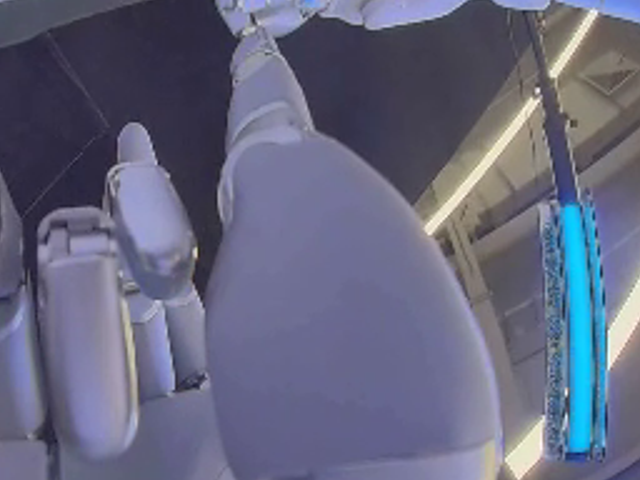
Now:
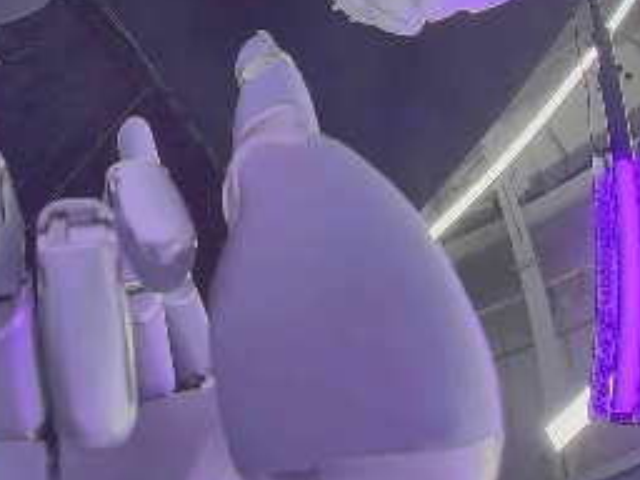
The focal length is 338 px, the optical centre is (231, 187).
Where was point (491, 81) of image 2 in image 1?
[438, 127]
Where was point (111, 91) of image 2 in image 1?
[56, 139]
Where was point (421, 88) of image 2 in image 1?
[368, 137]
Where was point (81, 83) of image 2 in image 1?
[26, 130]
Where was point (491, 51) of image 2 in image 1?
[438, 98]
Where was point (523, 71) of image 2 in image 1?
[470, 116]
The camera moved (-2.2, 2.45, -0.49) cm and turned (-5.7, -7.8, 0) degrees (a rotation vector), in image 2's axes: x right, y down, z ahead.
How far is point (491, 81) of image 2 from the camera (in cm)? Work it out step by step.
In image 1: (438, 127)
Lens distortion: too large to triangulate
Depth ≈ 103.2 cm
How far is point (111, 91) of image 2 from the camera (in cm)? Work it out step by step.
In image 1: (56, 139)
Lens distortion: too large to triangulate
Depth ≈ 94.3 cm
